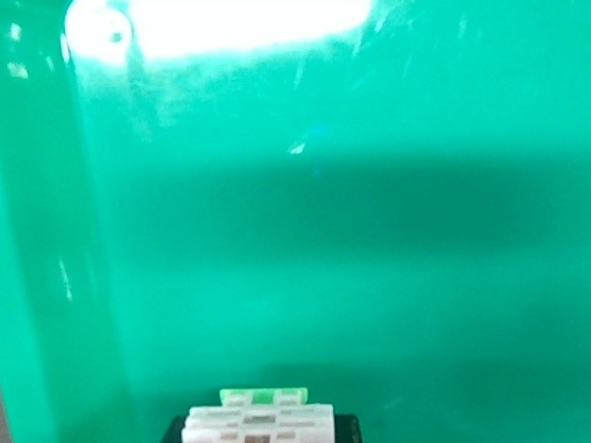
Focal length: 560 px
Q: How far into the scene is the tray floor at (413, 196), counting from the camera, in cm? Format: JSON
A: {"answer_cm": 16.6}
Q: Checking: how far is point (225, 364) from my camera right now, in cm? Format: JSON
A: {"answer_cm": 18.0}
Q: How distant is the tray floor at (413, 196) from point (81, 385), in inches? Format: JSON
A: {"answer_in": 4.5}
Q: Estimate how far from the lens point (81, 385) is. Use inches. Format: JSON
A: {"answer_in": 6.5}
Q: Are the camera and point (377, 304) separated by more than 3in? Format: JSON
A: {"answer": true}
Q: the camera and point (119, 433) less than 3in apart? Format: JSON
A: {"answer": false}
